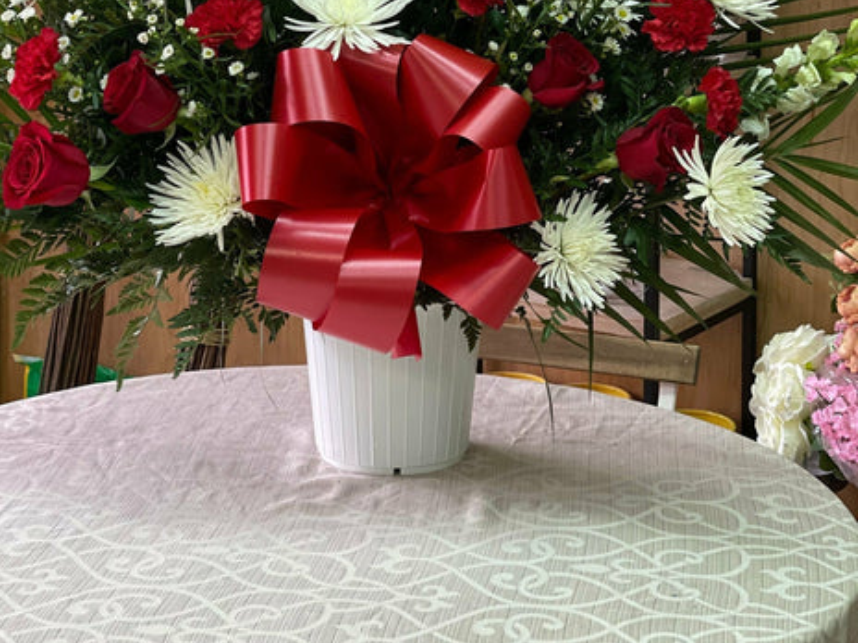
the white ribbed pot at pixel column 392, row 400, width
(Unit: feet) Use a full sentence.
The white ribbed pot at pixel column 392, row 400 has a width of 0.6 ft.
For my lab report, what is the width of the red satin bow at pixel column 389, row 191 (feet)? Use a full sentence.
In reality, the red satin bow at pixel column 389, row 191 is 0.9 ft wide.
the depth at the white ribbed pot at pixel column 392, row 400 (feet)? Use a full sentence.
The distance between the lens and the white ribbed pot at pixel column 392, row 400 is 8.6 ft.
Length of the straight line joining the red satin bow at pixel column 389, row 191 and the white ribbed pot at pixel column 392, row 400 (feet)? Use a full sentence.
The distance of the red satin bow at pixel column 389, row 191 from the white ribbed pot at pixel column 392, row 400 is about 0.7 ft.
